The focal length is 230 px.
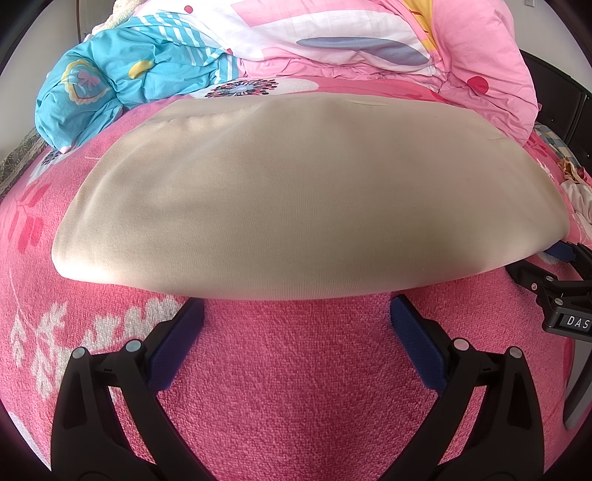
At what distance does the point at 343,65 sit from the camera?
1.403 feet

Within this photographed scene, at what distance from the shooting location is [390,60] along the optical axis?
37.1 cm

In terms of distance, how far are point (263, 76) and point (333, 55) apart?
0.550ft

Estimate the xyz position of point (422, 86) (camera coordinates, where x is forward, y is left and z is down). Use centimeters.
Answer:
(44.1, -33.5, -41.3)

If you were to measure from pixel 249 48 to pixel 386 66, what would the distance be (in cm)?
32.0

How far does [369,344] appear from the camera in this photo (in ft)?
0.337

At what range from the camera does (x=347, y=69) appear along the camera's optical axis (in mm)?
447

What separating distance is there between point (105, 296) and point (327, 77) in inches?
21.93

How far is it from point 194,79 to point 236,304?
0.534 metres

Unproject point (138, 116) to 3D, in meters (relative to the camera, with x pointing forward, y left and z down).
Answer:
(0.317, 0.313, -0.242)

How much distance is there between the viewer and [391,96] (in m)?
0.362

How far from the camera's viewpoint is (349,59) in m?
0.383

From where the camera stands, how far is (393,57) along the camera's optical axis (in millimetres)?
353

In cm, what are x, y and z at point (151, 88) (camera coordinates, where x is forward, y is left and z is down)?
(36.5, 34.7, -35.7)

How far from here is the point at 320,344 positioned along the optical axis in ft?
0.341

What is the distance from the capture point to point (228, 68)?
0.411 metres

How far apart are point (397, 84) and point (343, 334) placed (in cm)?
57.6
